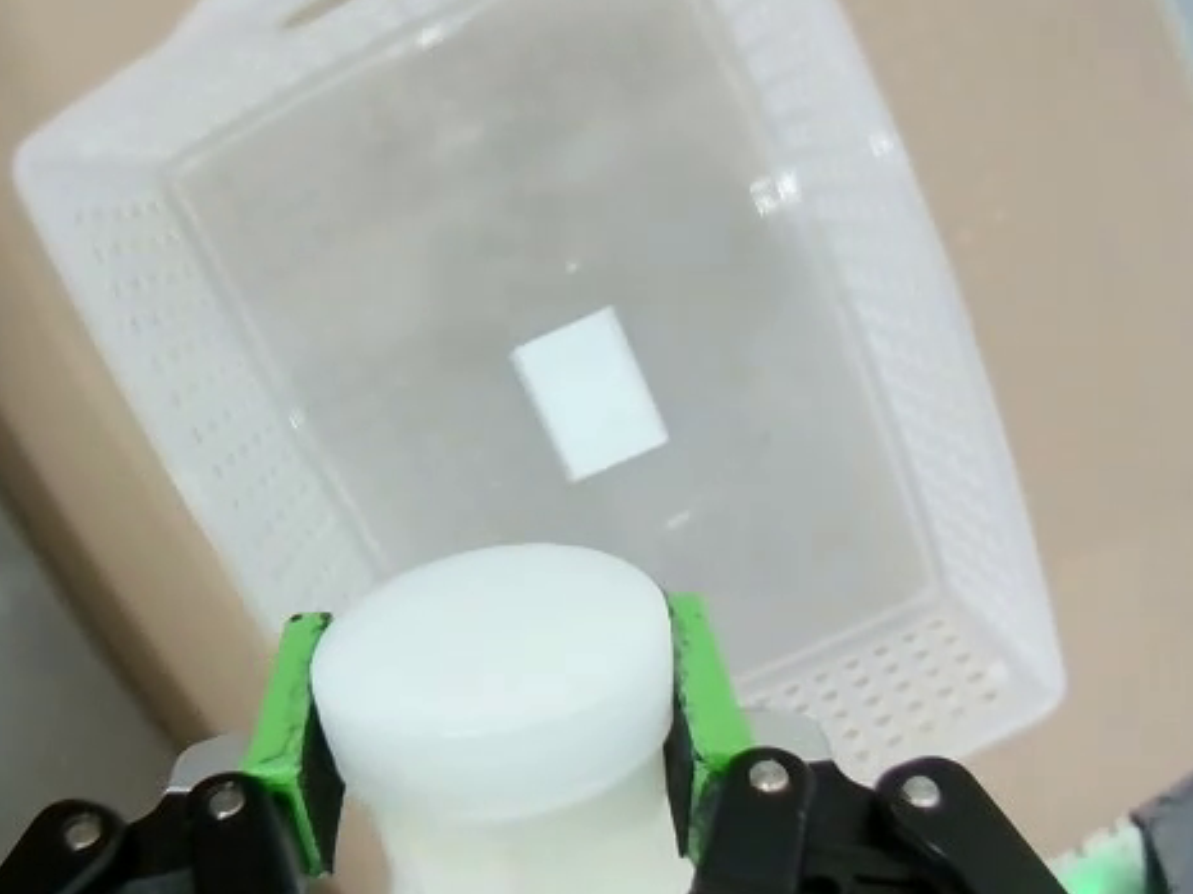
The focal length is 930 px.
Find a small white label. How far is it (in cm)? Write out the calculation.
Location: (577, 370)
Endpoints: (559, 328), (619, 461)
Span in the image = √((619 - 559)² + (461 - 328)²) = 146 px
True span ≈ 5.0 cm
Distance from the camera = focal length · true span / span in the image = 930 · 5.0 / 146 = 31.8 cm
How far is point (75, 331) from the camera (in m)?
0.312
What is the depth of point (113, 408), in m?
0.319
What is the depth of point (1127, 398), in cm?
29.7
